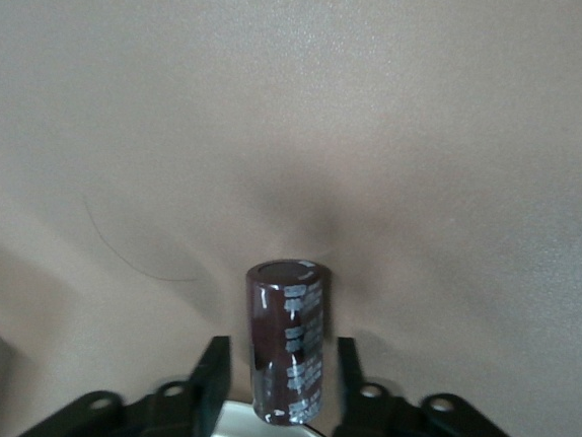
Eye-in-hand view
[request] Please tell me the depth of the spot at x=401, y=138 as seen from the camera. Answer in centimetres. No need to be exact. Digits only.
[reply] 15
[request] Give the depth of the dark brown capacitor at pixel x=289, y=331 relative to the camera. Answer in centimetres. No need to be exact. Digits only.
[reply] 15
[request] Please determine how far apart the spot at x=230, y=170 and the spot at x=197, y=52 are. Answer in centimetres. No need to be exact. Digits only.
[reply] 5
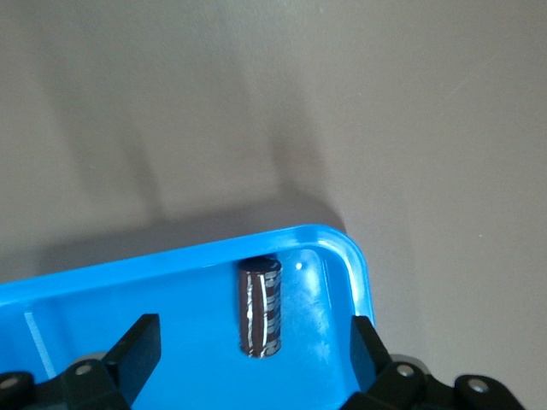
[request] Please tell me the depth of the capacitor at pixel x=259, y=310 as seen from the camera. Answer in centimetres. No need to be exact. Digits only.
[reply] 21
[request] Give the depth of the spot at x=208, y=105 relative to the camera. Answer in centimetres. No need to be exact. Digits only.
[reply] 21
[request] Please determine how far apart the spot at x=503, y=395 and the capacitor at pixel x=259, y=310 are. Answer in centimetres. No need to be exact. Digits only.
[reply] 14
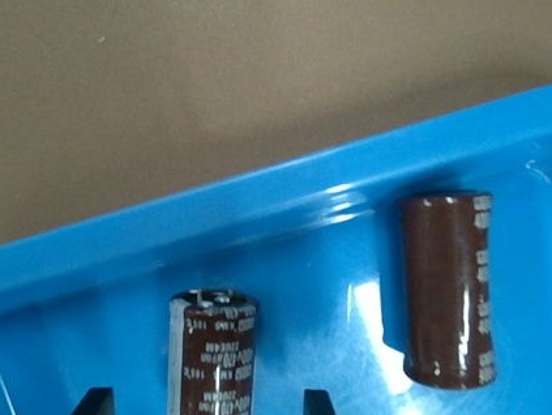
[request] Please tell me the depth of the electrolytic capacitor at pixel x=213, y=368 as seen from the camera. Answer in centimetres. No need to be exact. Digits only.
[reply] 15
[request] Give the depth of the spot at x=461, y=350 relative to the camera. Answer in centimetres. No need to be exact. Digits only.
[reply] 16
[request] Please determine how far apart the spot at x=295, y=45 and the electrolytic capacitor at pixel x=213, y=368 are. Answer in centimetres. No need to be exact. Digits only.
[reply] 11
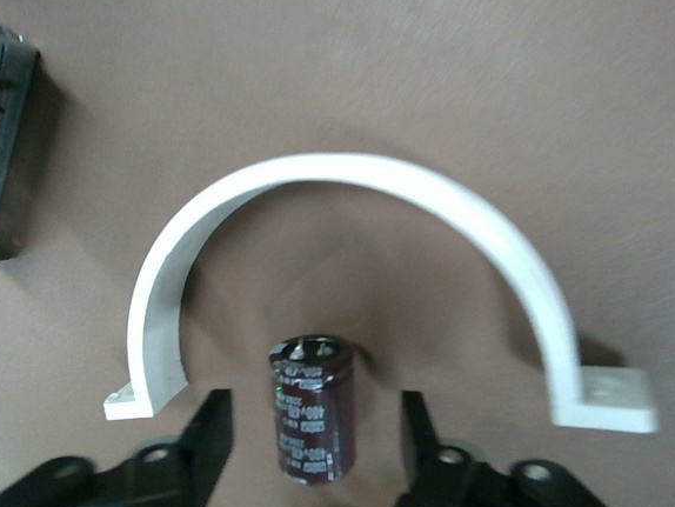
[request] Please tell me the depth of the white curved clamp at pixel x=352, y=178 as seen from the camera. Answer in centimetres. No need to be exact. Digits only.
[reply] 14
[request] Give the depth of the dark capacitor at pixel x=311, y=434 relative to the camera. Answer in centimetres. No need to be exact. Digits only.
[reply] 15
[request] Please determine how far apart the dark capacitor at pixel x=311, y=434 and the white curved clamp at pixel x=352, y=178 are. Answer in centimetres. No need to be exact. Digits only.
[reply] 8
